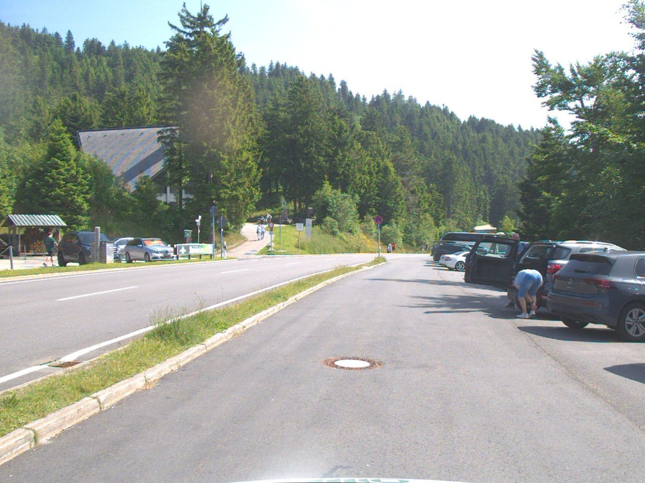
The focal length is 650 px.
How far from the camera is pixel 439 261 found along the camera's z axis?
143 feet

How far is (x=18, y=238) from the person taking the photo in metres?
48.0

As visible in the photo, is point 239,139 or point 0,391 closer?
point 0,391

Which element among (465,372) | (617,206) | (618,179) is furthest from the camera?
(618,179)

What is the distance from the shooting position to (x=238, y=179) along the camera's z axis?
60.8 meters

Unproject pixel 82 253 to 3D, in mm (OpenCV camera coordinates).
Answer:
(-11162, 527, 30278)

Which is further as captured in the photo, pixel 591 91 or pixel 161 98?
pixel 161 98

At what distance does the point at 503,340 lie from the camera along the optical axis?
401 inches

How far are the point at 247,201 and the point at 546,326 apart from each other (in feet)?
158

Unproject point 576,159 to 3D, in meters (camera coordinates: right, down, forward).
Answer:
(10.86, -3.34, 27.84)

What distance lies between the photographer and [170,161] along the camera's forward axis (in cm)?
7088

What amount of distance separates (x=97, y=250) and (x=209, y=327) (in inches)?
711

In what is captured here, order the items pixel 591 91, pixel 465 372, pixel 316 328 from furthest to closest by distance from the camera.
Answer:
pixel 591 91 → pixel 316 328 → pixel 465 372

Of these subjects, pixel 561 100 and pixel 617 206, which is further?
pixel 561 100

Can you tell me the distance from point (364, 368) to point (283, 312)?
18.0 feet

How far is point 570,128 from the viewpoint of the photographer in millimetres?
27487

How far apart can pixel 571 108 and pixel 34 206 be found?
4164 cm

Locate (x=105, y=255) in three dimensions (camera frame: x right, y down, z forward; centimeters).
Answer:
(-879, 55, 2641)

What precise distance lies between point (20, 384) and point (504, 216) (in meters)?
60.2

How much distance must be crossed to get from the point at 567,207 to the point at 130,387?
75.3 feet

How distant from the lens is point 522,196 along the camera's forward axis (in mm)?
56202

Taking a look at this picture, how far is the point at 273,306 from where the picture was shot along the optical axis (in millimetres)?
13370

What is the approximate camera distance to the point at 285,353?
875cm
